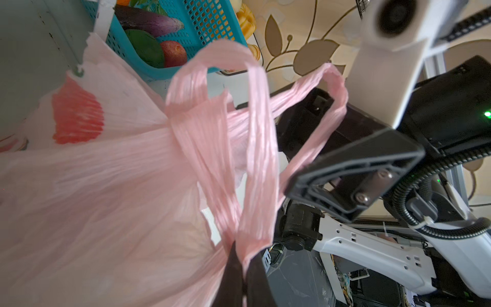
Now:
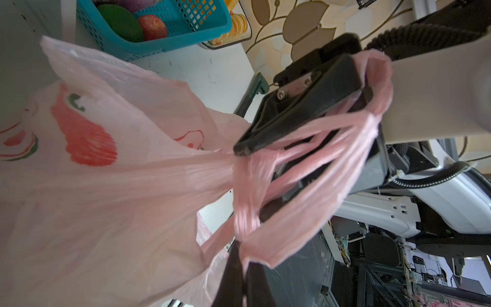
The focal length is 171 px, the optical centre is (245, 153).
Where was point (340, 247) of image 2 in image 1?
[342, 285]
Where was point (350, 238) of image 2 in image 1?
[352, 275]
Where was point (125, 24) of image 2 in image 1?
[149, 48]
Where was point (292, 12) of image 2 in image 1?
[303, 47]
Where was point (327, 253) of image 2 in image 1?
[328, 291]
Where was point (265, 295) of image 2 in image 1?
on the gripper
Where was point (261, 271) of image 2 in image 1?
on the gripper
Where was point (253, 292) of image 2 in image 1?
on the gripper
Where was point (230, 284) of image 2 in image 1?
on the gripper
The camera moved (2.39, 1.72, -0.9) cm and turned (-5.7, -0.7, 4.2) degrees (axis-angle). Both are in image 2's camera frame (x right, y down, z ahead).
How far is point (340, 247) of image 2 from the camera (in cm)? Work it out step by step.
Match in image 1: (342, 285)
Lens distortion: small, but non-square pixels can throw off triangulation
Depth by eye ~ 73.6 cm
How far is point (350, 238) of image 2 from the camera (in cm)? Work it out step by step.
Match in image 1: (352, 275)
Lens distortion: small, but non-square pixels can throw off triangulation
Depth by eye ~ 75.6 cm
